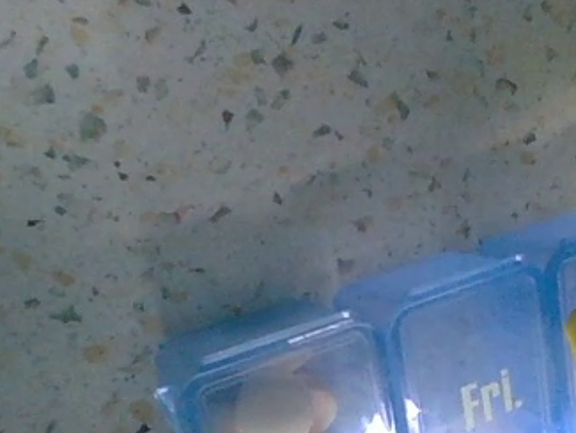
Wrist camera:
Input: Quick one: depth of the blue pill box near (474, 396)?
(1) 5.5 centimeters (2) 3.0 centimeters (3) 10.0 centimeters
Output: 3
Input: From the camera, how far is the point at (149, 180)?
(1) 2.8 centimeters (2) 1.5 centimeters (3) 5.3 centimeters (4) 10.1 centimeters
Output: 4
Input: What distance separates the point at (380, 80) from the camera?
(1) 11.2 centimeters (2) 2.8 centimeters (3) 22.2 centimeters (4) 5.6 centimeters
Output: 1
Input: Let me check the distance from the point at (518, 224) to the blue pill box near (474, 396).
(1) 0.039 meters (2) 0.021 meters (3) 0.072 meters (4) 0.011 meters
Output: 1
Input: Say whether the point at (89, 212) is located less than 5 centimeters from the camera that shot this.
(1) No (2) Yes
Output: 1
